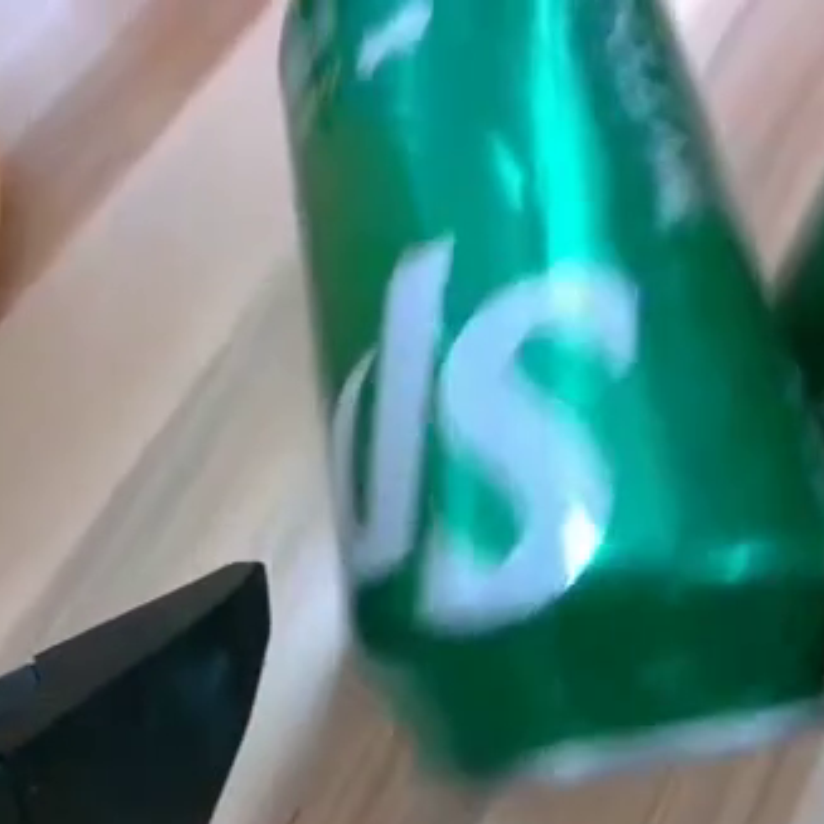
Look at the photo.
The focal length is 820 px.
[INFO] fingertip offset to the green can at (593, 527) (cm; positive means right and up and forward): [+0, +2, -2]
